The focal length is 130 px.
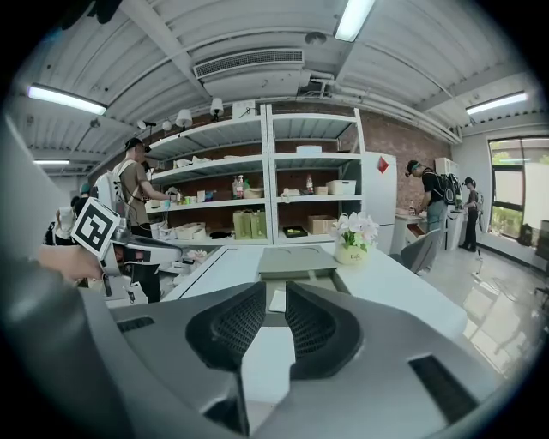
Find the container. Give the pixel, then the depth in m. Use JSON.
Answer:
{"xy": [296, 262], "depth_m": 0.407}

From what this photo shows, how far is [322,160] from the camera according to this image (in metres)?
1.294

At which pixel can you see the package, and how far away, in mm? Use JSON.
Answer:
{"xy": [277, 300], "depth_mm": 295}

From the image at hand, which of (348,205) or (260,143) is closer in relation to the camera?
(348,205)

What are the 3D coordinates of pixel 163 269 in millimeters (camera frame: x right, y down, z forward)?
(-1633, 723, 1476)

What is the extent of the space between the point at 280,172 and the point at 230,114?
1.260 meters

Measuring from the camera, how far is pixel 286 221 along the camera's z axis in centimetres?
189.0

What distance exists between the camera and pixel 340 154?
3.689 ft

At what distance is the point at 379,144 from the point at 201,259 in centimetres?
305.7

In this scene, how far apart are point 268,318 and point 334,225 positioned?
1.298 ft

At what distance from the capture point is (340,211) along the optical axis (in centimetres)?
175.6

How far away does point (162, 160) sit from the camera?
1689 mm

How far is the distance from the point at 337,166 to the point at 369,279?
5.610ft

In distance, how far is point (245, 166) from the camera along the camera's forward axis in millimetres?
1452

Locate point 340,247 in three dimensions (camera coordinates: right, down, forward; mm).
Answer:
(244, 103, 453)

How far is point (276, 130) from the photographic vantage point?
4.581 ft

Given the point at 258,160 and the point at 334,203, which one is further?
the point at 334,203

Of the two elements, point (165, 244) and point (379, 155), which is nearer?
point (165, 244)

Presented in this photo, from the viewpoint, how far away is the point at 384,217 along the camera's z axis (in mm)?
1295
